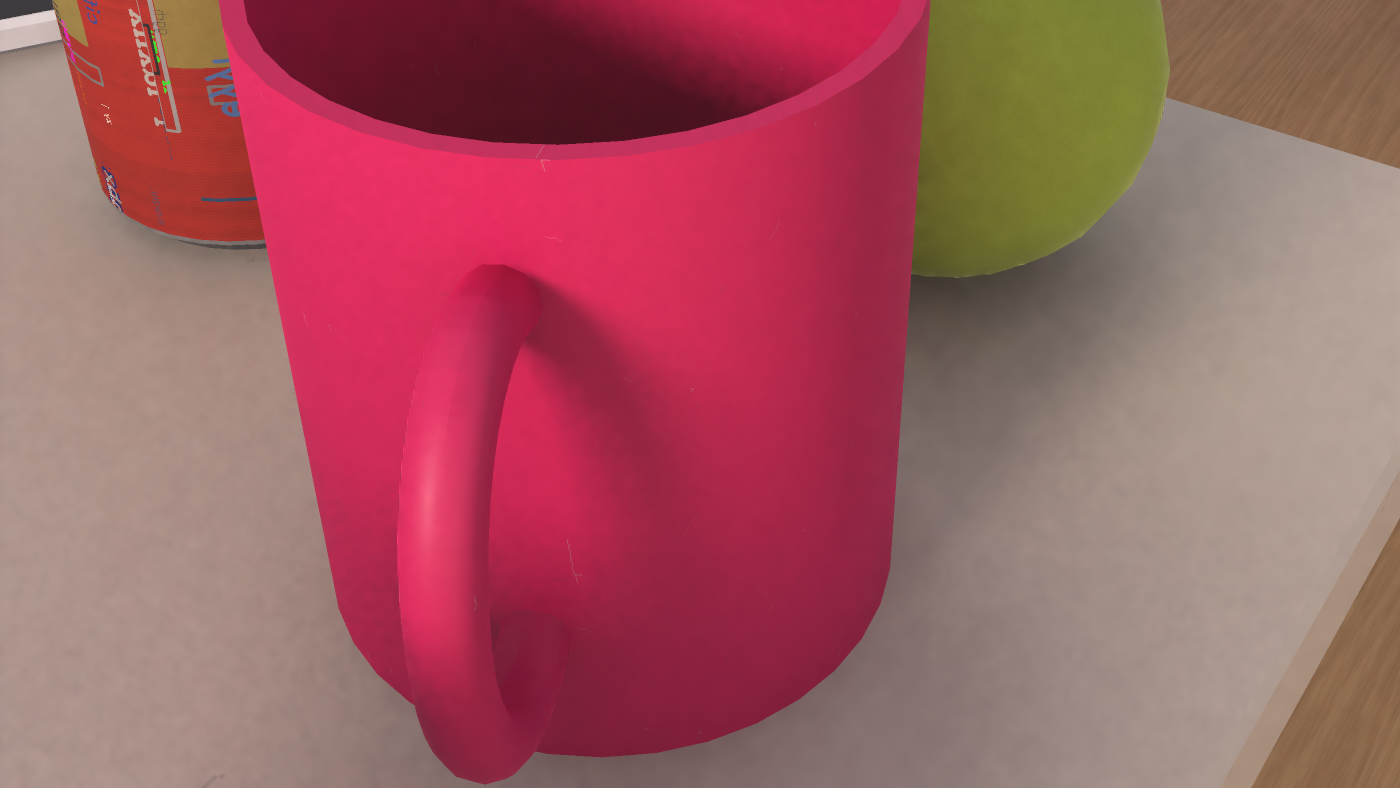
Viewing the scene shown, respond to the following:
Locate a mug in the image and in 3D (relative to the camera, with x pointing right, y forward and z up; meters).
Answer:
(636, 365), at (-0.008, 0.231, 0.003)

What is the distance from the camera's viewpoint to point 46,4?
430mm

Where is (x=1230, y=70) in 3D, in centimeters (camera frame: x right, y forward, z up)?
(48.6, 176.7, 29.6)

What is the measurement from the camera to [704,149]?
21.4cm

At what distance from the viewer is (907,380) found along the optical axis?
1.117 feet

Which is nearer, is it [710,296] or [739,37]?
[710,296]

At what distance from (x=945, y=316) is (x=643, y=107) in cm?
7.8

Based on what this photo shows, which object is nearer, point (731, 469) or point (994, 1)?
point (731, 469)

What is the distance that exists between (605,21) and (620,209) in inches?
3.55

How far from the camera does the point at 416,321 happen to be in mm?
231

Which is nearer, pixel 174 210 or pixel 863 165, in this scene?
pixel 863 165

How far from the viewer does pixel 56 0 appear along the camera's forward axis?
0.350m

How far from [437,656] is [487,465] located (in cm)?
2.2

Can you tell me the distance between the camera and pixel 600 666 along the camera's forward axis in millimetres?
265

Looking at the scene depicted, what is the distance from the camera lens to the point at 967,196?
0.324 m

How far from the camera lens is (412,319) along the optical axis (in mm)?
231

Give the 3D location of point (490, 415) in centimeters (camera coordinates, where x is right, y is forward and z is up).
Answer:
(-2.3, 20.7, -0.2)

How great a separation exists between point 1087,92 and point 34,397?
189mm
